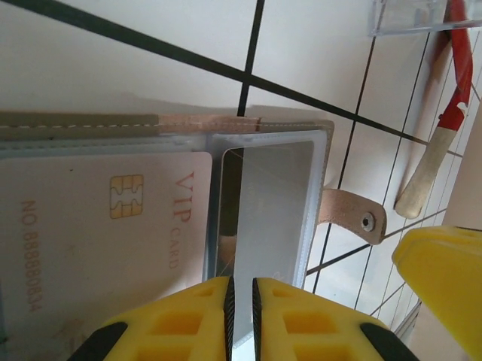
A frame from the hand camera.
Report the point-to-point distance between the grey card seen at (268, 203) and the pale VIP card seen at (91, 225).
1) 36 mm 2) 69 mm
Answer: 2
In terms of depth, which comes first from the camera: the pale VIP card seen at (91, 225) or the spot at (353, 149)?
1) the spot at (353, 149) 2) the pale VIP card seen at (91, 225)
Answer: 2
Find the distance between the spot at (94, 174) and the spot at (178, 165).
1) 23 mm 2) 12 mm
Answer: 1
For the log: distance between the spot at (33, 237) and the spot at (88, 195)? No need to be exact.
Answer: 14 mm.
Say whether the grey card seen at (268, 203) is located less than 180 mm from the camera that shot this.
1) Yes 2) No
Answer: 1
Say the depth of the spot at (33, 237).
1) 45 mm 2) 32 mm 3) 64 mm 4) 90 mm
Answer: 3
What is the depth value of the spot at (178, 165)?
1) 174 mm 2) 41 mm 3) 85 mm 4) 20 mm
Answer: 3
